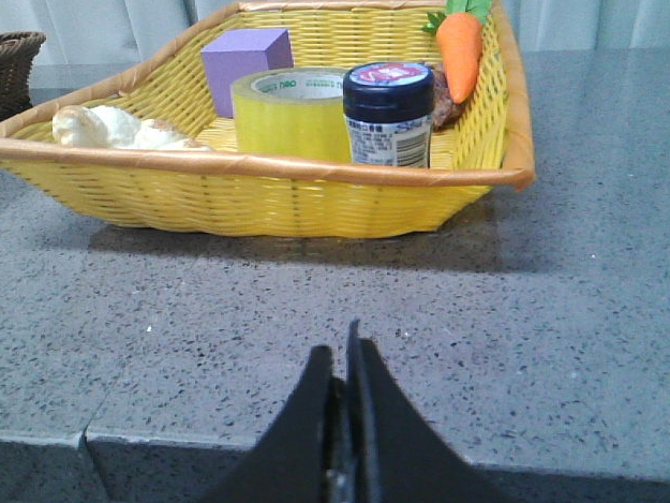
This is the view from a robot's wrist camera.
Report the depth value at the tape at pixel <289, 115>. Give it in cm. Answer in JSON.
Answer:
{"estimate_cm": 32.7}
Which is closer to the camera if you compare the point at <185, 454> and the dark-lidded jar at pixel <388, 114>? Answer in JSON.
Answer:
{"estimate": "point at <185, 454>"}
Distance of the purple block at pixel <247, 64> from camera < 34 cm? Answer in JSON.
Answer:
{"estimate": false}
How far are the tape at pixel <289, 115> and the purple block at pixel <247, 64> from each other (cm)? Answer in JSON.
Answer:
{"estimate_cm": 14.0}
